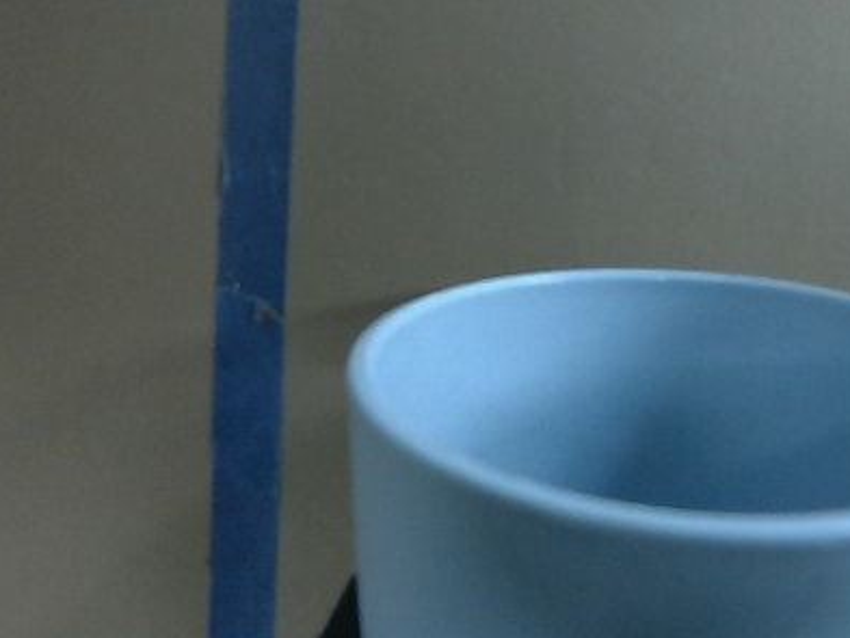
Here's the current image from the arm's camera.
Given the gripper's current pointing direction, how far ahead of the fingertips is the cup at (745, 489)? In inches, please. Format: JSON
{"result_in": 0.3}
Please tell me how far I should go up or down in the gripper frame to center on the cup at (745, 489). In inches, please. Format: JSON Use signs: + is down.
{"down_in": -0.6}
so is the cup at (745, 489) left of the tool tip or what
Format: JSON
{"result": false}
